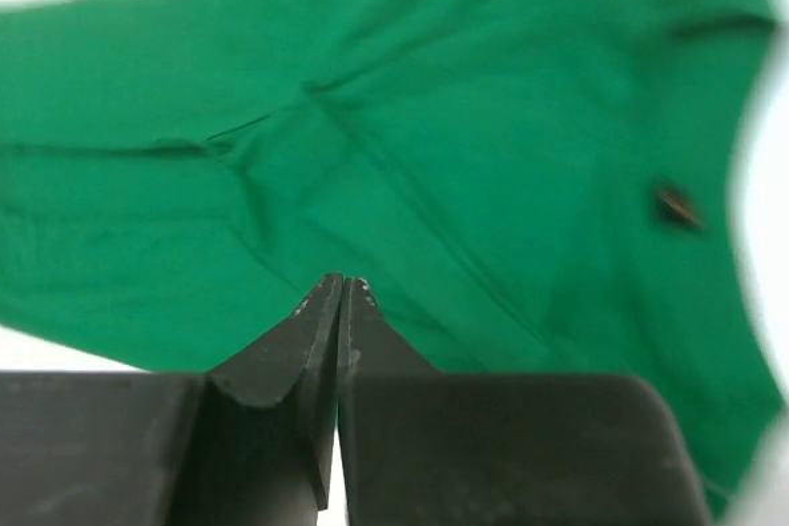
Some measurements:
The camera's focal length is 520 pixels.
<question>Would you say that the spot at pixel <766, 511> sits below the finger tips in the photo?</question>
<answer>Yes.</answer>
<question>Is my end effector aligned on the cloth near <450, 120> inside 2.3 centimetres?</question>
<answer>no</answer>
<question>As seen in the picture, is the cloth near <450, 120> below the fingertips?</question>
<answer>No.</answer>
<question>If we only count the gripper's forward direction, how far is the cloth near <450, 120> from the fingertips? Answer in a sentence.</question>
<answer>Along the gripper's pointing direction, the cloth near <450, 120> lies ahead of the fingertips by 0.097 metres.</answer>
